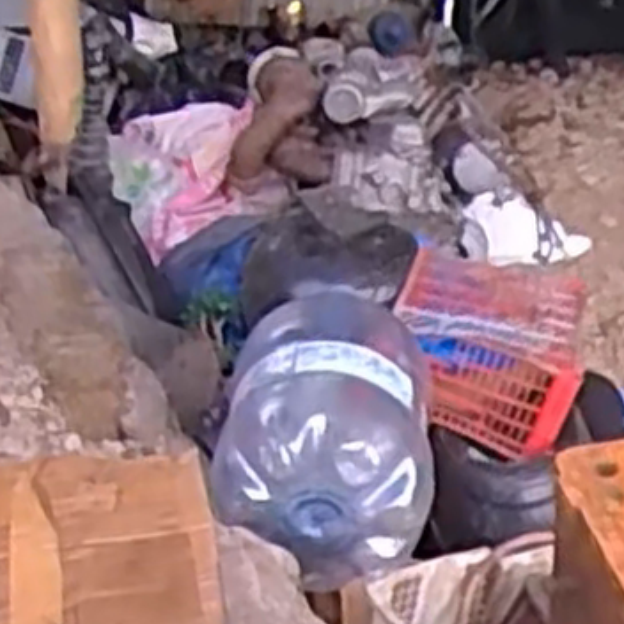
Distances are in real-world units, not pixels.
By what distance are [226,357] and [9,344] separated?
403 mm

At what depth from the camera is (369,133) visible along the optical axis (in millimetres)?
1973

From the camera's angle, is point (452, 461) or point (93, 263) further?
point (93, 263)

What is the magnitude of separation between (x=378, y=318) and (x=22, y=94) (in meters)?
1.28

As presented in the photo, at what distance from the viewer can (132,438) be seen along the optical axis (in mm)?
1421

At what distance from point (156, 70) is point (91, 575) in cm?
159.8

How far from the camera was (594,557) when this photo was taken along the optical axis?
1.549 feet

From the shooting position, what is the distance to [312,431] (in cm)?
127.6

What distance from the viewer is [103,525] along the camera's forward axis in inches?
41.79

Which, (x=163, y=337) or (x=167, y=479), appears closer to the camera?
(x=167, y=479)

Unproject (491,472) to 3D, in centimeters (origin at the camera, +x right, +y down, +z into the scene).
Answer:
(21.9, 19.6, 153.0)

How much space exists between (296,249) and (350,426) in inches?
16.50

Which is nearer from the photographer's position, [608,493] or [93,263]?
[608,493]

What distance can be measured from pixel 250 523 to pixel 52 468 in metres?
0.26

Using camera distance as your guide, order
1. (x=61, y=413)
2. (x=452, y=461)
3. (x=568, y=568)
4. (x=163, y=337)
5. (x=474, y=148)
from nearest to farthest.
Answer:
1. (x=568, y=568)
2. (x=61, y=413)
3. (x=452, y=461)
4. (x=163, y=337)
5. (x=474, y=148)

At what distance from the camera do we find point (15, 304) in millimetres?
1508

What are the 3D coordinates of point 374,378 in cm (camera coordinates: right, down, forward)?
(6.8, 7.2, 134.9)

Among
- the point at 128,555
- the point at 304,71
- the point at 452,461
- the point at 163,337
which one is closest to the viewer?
the point at 128,555

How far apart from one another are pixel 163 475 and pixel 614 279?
1975 millimetres

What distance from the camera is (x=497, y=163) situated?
2309 mm

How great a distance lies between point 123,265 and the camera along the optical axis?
191.6cm

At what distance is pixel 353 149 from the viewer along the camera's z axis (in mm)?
1976

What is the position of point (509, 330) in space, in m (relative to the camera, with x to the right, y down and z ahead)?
(0.265, 0.025, 1.688)
